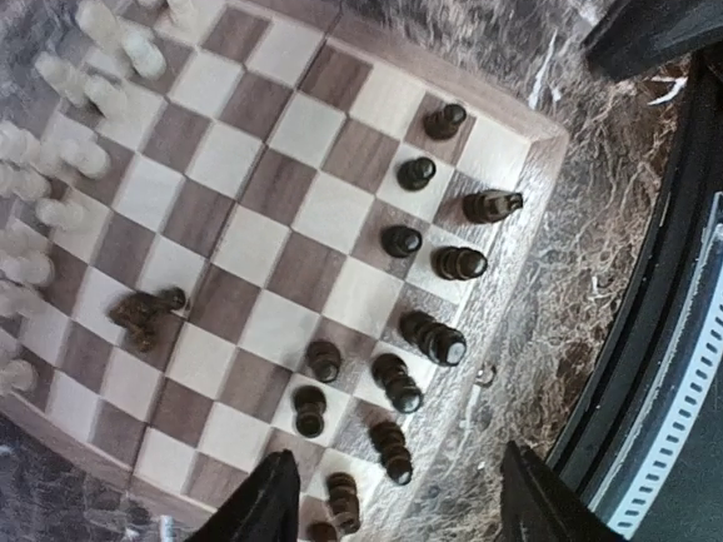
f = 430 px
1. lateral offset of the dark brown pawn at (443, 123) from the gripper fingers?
right by 22 mm
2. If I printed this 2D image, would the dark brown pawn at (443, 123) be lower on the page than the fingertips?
nope
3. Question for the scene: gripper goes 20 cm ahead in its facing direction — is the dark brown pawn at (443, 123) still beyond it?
nope
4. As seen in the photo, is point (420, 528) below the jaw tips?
yep
